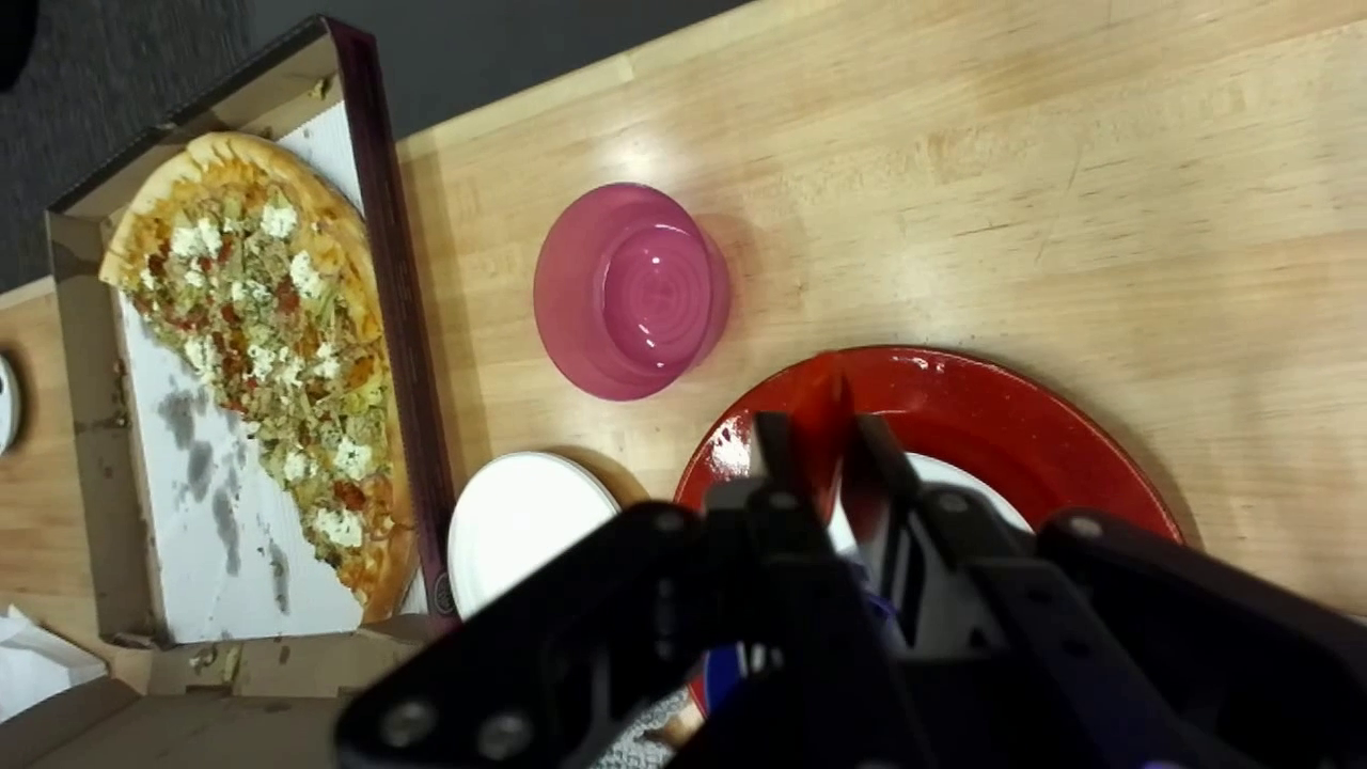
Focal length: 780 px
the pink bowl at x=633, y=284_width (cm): 11.4
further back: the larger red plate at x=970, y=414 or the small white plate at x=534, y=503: small white plate
